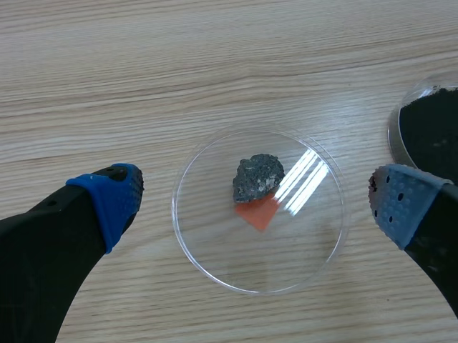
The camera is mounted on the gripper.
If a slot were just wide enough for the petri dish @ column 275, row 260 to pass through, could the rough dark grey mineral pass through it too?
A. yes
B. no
A.

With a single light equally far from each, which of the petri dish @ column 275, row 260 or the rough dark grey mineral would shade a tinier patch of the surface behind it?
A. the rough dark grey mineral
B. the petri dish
A.

